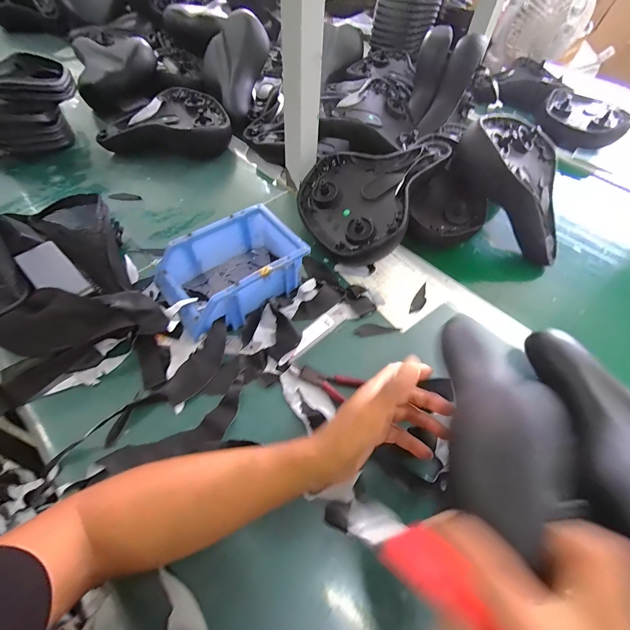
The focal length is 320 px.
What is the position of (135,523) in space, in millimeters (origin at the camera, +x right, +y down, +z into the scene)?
(-133, 154, 238)

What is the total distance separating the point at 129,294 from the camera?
1.266 ft

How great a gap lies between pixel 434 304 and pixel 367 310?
0.325 ft

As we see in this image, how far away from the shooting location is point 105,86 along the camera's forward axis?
2.382 feet

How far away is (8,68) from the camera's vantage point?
2.135 ft

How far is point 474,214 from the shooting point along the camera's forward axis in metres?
0.526

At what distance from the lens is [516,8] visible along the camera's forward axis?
90.5 cm

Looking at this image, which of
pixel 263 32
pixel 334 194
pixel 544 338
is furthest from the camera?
pixel 263 32

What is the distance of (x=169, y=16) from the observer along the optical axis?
3.159 ft

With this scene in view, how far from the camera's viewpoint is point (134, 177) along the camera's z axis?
0.622m

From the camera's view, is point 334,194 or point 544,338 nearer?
point 544,338

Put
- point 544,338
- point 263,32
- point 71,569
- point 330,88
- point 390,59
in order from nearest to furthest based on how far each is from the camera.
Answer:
point 71,569
point 544,338
point 263,32
point 330,88
point 390,59

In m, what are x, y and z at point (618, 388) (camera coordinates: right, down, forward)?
(0.325, 0.079, 0.343)

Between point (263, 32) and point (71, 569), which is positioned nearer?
point (71, 569)

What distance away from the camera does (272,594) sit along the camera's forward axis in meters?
0.355

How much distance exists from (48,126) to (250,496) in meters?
0.819

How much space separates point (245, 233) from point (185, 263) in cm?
9.8

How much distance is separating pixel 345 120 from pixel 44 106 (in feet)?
1.979

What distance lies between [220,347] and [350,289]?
19.4cm

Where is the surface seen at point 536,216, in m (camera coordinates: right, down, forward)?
(0.347, -0.153, 0.501)

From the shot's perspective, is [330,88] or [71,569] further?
[330,88]

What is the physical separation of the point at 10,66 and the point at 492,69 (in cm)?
125.9

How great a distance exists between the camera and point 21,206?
57.9 cm
